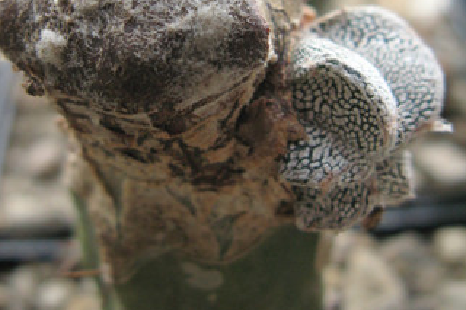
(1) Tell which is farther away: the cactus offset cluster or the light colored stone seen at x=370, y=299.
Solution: light colored stone
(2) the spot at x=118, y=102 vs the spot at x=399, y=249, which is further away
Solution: spot at x=399, y=249
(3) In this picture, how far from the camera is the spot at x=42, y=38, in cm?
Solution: 10.5
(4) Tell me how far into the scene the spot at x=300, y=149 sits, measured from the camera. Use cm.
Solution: 11.3
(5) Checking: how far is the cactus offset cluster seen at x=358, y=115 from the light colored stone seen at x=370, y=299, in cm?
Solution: 9.0
